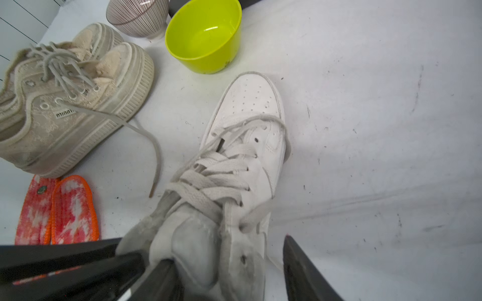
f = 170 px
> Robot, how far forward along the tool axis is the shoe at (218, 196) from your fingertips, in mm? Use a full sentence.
Ignoring sideways offset, the shoe at (218, 196) is ahead of the fingertips along the gripper's pointing direction by 18 millimetres.
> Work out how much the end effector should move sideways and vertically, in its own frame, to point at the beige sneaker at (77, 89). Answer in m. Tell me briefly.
Move 0.224 metres to the left and 0.054 metres up.
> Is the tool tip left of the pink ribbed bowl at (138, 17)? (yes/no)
no
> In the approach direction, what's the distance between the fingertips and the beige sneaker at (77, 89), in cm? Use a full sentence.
Only counting the approach direction, the beige sneaker at (77, 89) is forward of the fingertip plane by 18.5 centimetres.
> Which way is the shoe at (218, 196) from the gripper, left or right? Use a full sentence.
Relative to my fingers, the shoe at (218, 196) is on my left.
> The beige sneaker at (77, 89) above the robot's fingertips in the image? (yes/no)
Yes.
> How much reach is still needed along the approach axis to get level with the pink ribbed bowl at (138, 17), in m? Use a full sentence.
The axial distance from the jaws to the pink ribbed bowl at (138, 17) is 0.283 metres.
